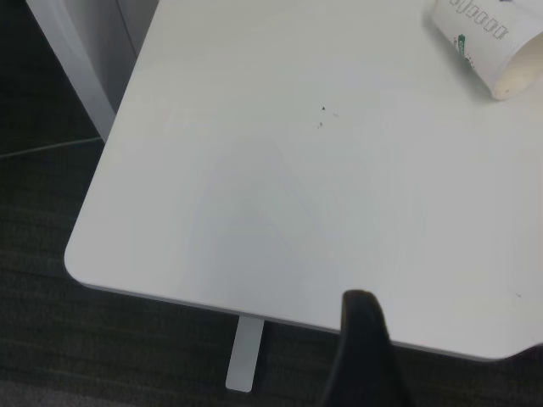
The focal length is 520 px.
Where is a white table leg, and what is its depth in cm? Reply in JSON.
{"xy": [247, 351], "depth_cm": 137.3}
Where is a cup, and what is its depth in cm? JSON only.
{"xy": [492, 43], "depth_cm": 52.7}
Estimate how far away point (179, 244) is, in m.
0.503
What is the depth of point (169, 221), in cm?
51.4
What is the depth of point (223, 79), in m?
0.588
